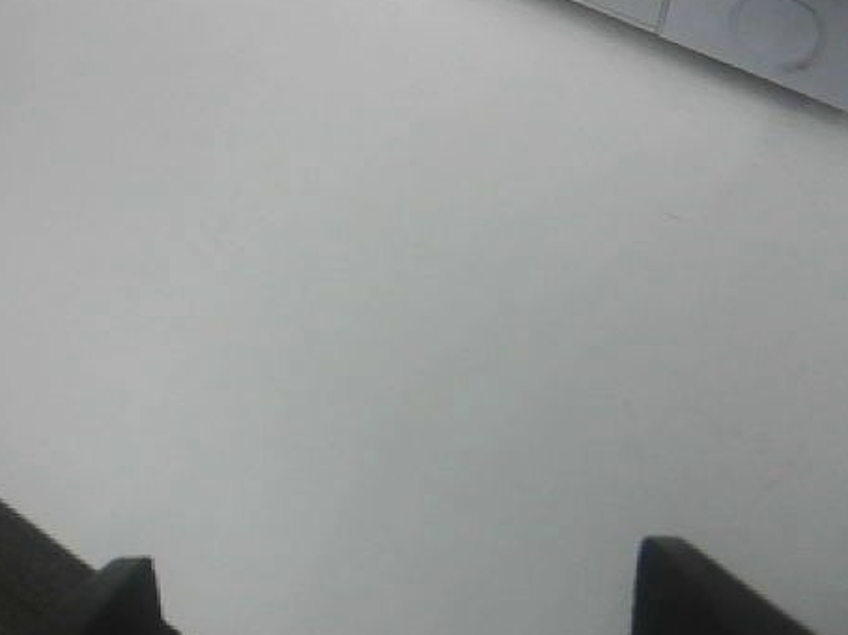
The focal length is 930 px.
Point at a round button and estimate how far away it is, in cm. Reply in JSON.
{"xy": [779, 30], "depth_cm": 36.2}
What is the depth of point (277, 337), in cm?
39.1
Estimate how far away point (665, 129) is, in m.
0.41
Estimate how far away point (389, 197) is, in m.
0.41
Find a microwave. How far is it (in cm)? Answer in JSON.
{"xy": [824, 27], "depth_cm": 34.7}
